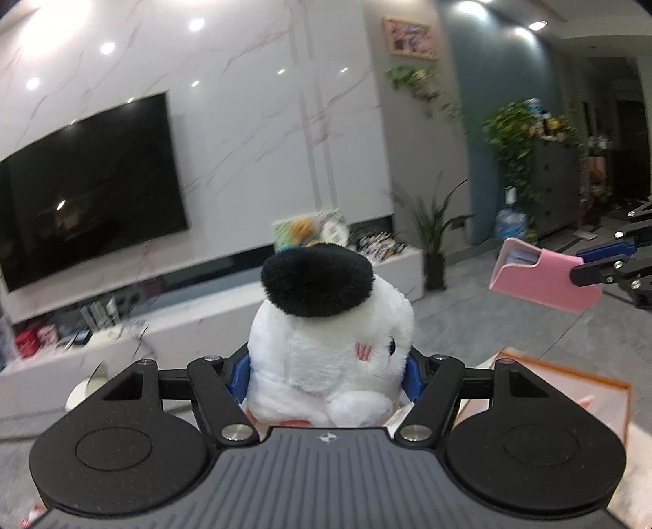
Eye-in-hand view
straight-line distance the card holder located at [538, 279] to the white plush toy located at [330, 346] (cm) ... 20
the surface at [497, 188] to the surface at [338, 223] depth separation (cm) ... 55
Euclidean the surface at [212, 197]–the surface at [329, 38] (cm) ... 118
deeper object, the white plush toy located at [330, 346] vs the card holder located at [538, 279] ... card holder
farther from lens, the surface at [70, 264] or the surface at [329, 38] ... surface at [329, 38]
